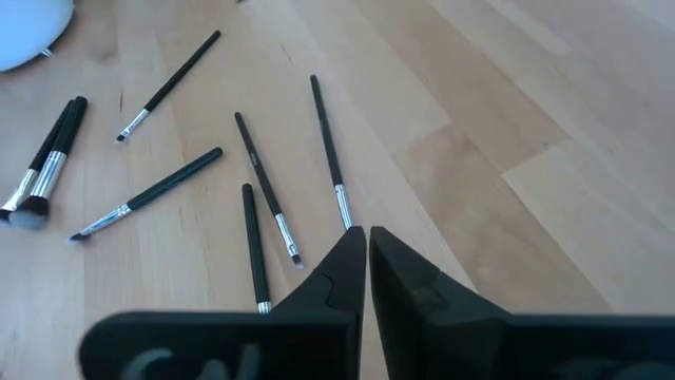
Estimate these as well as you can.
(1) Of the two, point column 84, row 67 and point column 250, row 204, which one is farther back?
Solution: Point column 84, row 67
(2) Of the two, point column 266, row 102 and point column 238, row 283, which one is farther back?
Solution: Point column 266, row 102
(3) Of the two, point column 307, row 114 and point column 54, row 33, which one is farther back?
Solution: Point column 54, row 33
